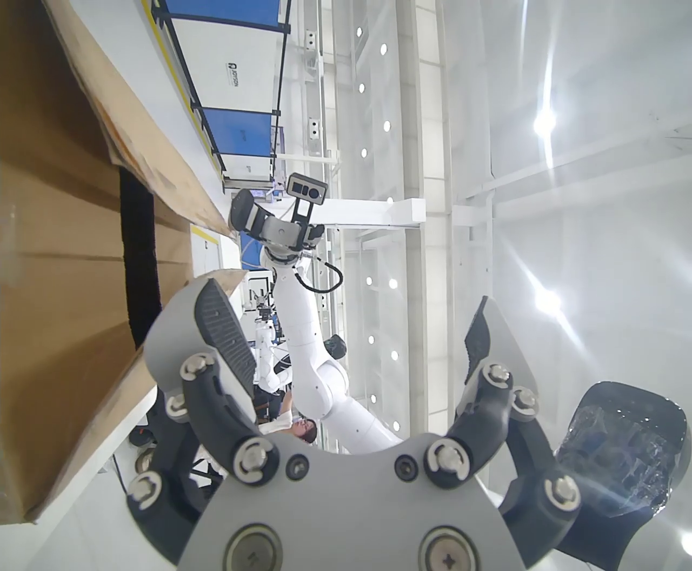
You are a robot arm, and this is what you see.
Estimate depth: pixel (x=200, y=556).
5 cm.
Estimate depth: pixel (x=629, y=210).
265 cm.
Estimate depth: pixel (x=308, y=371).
57 cm.
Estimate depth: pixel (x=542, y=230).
357 cm.
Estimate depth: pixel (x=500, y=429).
7 cm.
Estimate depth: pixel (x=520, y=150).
373 cm.
